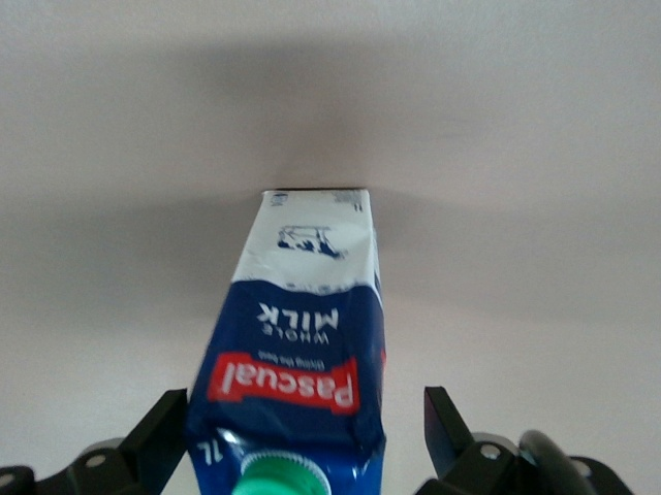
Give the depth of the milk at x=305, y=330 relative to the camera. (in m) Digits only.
0.172

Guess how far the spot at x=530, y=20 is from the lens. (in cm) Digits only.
22.1

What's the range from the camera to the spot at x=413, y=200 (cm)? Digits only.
28.3

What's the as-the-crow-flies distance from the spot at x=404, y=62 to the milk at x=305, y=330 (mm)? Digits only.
169

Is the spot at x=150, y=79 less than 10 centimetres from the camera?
nope

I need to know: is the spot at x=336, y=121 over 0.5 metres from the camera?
nope

